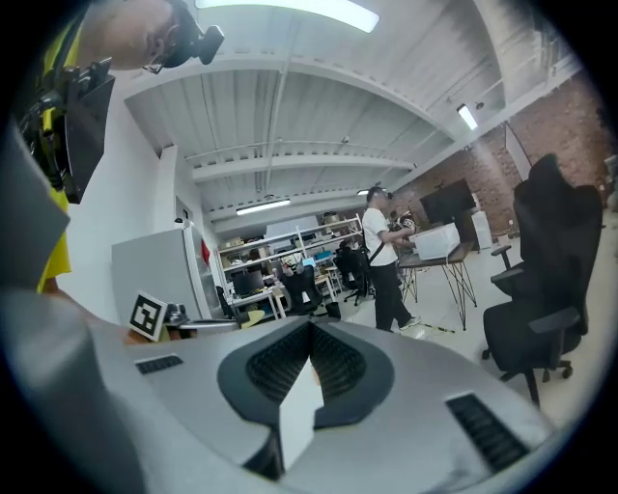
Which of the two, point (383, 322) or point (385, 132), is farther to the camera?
point (385, 132)

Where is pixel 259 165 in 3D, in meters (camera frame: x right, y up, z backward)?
(-0.806, 1.257, -2.110)

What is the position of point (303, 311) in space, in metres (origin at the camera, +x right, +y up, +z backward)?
(-0.087, -1.001, -2.050)

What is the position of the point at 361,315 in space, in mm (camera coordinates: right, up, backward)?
(823, -1130, -2107)

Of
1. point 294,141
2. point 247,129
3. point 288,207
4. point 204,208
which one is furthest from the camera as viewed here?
point 288,207

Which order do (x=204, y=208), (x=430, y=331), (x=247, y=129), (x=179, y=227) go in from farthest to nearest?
(x=204, y=208) → (x=247, y=129) → (x=430, y=331) → (x=179, y=227)

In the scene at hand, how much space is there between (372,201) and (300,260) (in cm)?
119.4

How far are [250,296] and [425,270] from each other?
3.891 meters

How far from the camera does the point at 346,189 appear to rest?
450.4 centimetres

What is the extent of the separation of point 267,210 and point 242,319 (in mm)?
3304

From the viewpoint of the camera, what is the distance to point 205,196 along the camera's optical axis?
8.633 feet

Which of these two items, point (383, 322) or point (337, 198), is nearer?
point (383, 322)

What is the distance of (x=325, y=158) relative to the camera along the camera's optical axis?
2504mm

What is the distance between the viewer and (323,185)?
12.712 ft

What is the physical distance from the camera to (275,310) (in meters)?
2.731

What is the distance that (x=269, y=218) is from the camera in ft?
13.298

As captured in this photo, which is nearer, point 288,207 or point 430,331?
point 430,331

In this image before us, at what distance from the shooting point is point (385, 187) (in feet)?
15.432

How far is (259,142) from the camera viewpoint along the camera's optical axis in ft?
6.008

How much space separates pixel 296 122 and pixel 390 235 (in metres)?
1.890

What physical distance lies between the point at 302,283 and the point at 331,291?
2.143 feet

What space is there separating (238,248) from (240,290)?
98.0 centimetres

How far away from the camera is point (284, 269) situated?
2.012 meters
